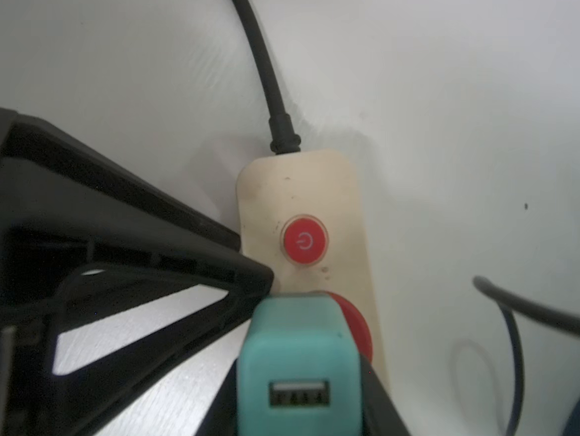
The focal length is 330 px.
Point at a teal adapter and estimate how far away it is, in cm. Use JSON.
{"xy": [297, 352], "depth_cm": 7.3}
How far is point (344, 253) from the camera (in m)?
0.114
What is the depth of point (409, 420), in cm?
13.6
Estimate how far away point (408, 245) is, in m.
0.145
